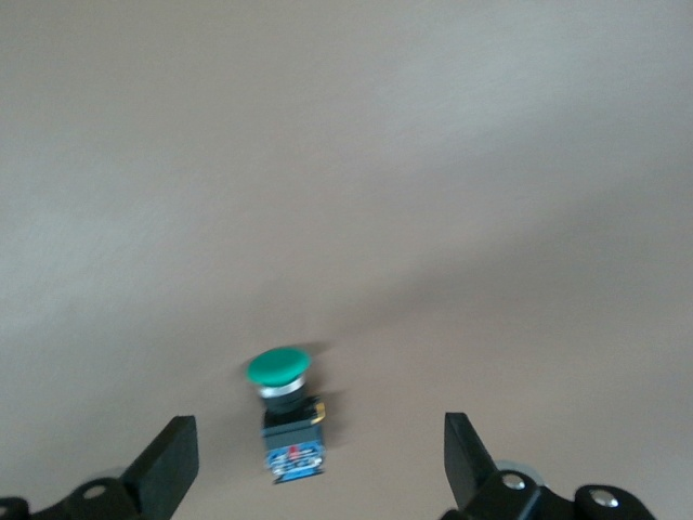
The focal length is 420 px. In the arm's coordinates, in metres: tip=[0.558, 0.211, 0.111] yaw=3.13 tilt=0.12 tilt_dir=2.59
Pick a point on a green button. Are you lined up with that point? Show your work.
Green button: at (288, 406)
Going straight down, the gripper lands at: (316, 332)
Error right in the picture ≈ -0.020 m
Error up in the picture ≈ -0.037 m
Picture right, in the arm's axes = (cos(yaw), sin(yaw)) = (cos(3.13), sin(3.13)) = (-1.000, 0.012)
Picture up, in the arm's axes = (-sin(yaw), cos(yaw)) = (-0.012, -1.000)
Move = error right × picture right + error up × picture up = -0.020 × (-1.000, 0.012) + (-0.037) × (-0.012, -1.000) = (0.020, 0.037) m
Target = tip + move = (0.558, 0.211) + (0.020, 0.037) = (0.578, 0.248) m
Length of the move = √(0.020² + 0.037²) = 0.042 m
Lined up (within 0.02 m)? 0.042 ≥ 0.02, so no
